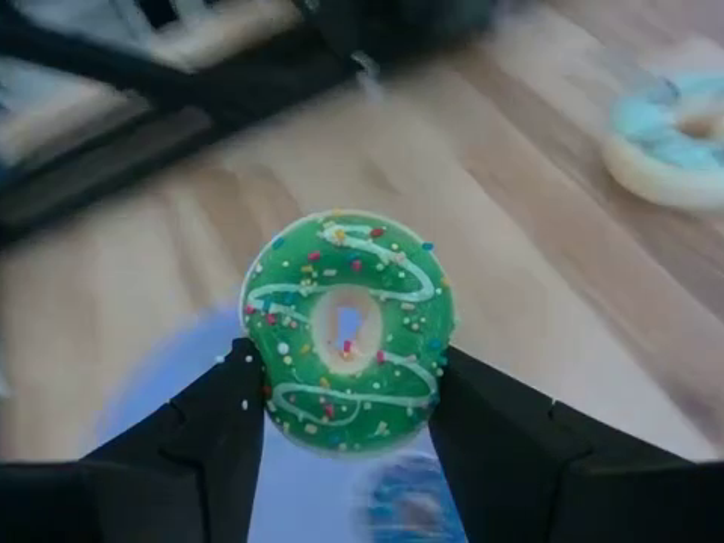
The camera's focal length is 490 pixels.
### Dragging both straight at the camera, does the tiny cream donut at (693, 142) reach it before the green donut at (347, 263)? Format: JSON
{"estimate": "no"}

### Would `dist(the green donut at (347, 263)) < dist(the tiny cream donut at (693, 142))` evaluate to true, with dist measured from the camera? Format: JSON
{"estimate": "yes"}

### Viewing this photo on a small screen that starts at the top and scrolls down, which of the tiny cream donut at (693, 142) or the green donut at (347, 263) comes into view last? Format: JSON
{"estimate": "the green donut"}

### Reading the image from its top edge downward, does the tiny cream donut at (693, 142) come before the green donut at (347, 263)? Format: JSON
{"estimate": "yes"}

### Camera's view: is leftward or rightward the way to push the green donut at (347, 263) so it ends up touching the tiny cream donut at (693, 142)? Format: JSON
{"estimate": "rightward"}

